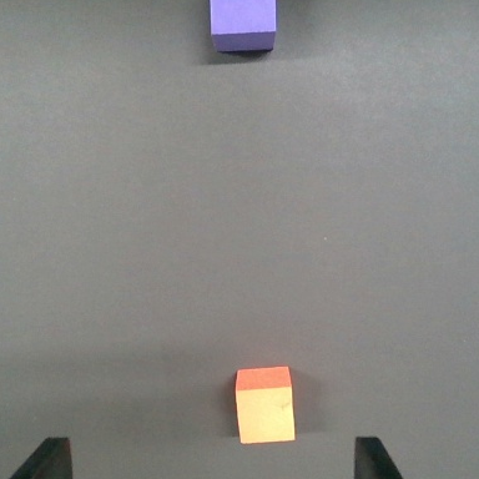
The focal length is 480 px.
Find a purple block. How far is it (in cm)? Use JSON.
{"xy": [241, 6], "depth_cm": 45.3}
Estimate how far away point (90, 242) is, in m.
0.557
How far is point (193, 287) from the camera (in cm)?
56.3
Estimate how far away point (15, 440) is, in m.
0.613
